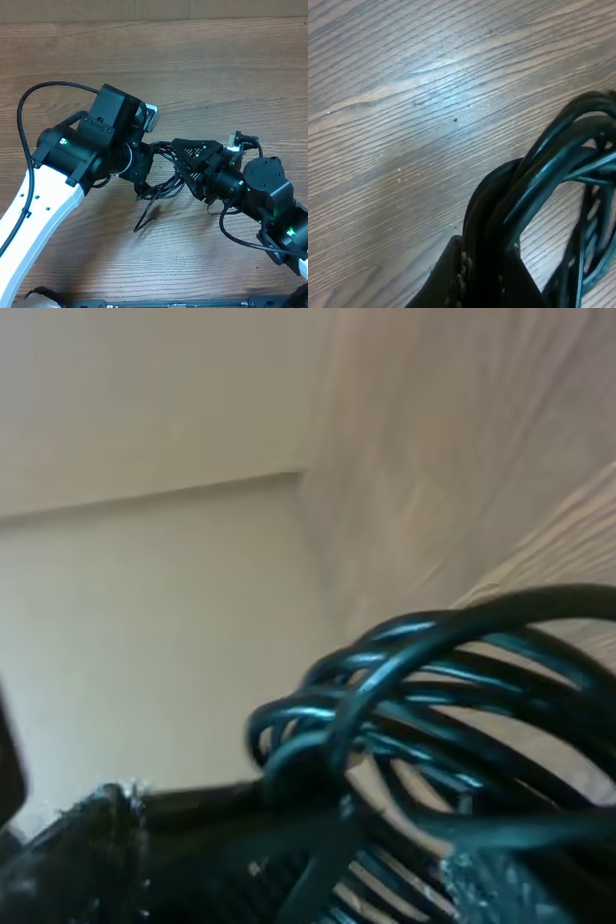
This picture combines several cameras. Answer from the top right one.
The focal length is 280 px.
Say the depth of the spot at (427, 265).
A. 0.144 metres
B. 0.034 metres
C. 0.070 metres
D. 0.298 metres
D
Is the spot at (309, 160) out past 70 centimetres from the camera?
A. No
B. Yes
A
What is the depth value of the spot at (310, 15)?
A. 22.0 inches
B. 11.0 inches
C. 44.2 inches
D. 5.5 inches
B
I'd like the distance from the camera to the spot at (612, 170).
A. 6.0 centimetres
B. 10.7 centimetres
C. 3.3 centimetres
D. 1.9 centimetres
B
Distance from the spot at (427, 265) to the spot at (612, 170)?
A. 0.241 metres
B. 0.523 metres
A
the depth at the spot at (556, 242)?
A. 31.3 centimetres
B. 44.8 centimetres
A
